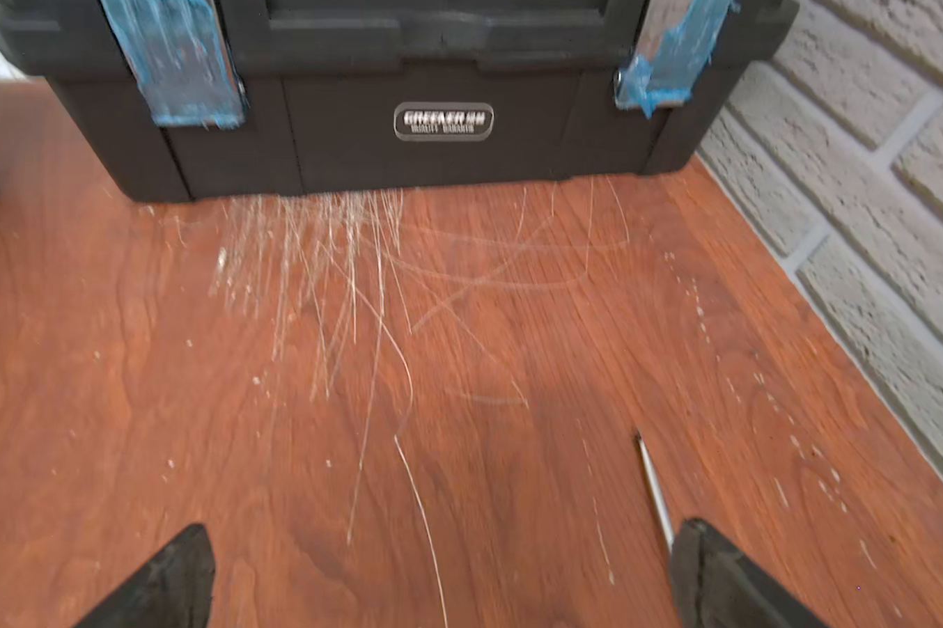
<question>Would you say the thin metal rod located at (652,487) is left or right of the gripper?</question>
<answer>right</answer>
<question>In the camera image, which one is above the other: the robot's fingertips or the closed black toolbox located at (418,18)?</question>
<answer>the closed black toolbox located at (418,18)</answer>
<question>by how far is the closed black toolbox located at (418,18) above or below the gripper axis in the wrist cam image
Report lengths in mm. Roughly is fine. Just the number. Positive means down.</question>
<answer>-93</answer>
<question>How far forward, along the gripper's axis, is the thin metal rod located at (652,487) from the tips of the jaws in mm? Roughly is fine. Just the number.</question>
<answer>87</answer>
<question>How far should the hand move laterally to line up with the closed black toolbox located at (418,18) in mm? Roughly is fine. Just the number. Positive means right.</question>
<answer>-16</answer>
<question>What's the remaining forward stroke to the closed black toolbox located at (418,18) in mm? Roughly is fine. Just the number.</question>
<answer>188</answer>
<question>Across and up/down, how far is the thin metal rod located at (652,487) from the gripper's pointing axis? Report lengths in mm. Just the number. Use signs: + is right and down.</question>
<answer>[91, 82]</answer>
